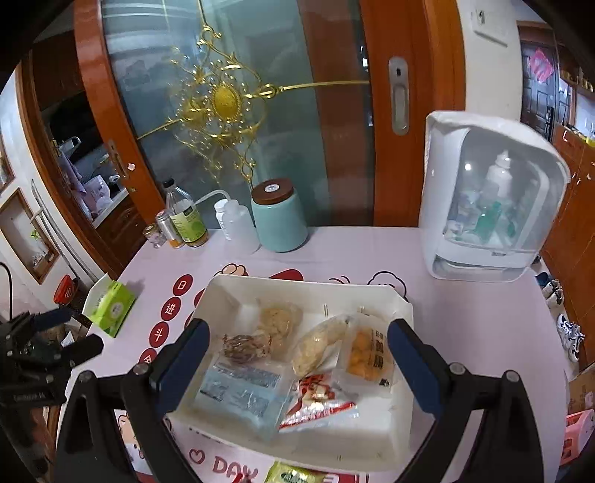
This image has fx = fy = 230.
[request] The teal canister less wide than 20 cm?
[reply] Yes
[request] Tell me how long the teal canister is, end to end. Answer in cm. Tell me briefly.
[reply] Best guess, 15.8 cm.
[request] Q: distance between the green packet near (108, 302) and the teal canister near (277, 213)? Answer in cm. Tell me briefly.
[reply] roughly 45.5 cm
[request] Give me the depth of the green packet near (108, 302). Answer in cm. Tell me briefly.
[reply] Maybe 39.1 cm.
